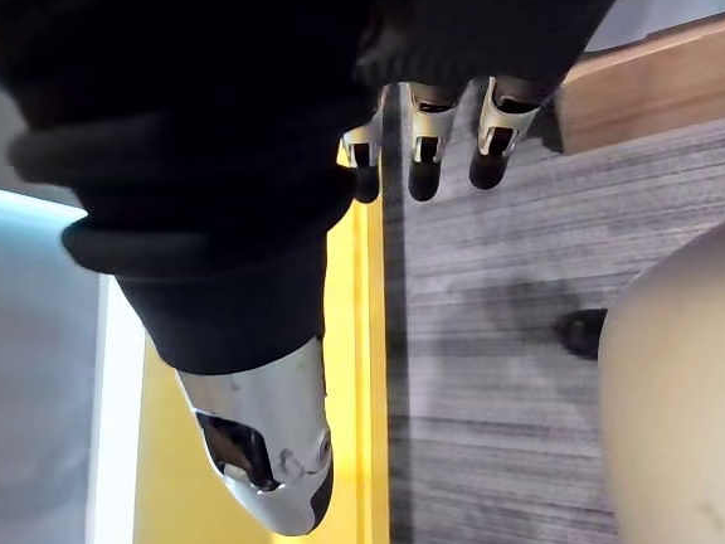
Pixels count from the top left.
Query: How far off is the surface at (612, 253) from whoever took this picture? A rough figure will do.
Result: Somewhere near 54 cm.
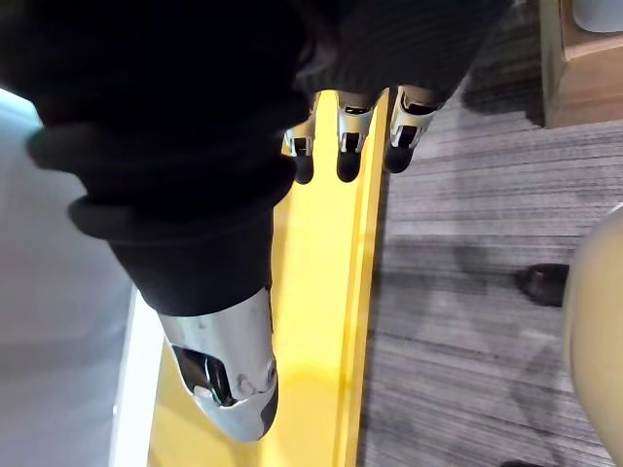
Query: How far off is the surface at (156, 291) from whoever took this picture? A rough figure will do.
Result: Somewhere near 6 cm.
